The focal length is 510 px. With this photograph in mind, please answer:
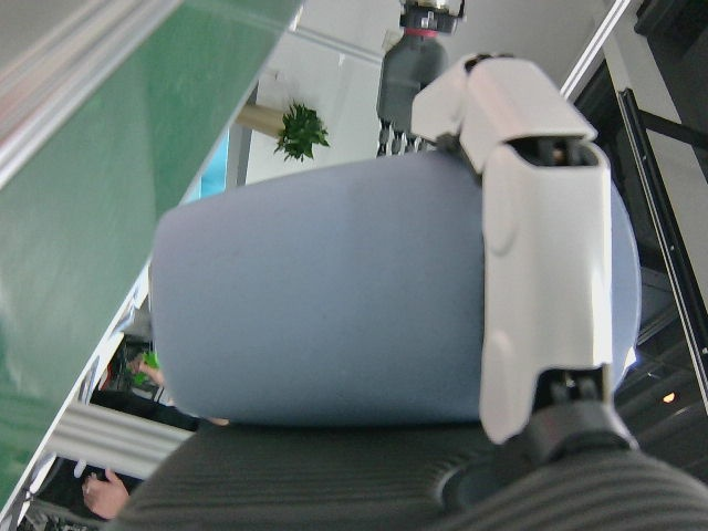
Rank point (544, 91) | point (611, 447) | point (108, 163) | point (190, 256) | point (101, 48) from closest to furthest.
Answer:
1. point (611, 447)
2. point (544, 91)
3. point (190, 256)
4. point (101, 48)
5. point (108, 163)

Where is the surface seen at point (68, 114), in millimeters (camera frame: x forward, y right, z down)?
(315, -177, -95)

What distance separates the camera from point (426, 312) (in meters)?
0.10

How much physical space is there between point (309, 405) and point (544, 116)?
68mm

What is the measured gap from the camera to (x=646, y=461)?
6.0 cm

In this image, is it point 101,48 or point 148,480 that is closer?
point 148,480

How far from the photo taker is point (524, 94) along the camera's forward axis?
89 mm

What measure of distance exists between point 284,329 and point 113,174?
0.36m

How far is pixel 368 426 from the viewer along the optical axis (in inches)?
4.05

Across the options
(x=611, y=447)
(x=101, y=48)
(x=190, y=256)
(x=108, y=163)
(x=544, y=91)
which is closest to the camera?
(x=611, y=447)

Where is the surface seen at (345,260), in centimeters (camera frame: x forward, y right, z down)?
(10.1, -0.2, -0.2)

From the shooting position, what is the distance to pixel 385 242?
10.0cm

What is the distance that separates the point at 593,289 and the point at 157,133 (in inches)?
18.42

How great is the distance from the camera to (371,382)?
0.325ft

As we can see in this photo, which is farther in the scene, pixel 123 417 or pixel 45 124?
pixel 123 417

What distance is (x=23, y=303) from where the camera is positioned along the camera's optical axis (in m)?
0.33

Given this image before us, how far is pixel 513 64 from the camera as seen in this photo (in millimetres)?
97

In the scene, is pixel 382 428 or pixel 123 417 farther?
pixel 123 417

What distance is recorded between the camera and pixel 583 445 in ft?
0.21

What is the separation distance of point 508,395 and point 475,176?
0.135 feet

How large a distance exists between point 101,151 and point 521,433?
387 mm

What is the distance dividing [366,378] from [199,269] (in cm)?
4.2

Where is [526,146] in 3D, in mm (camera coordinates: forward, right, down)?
(81, 27, -19)
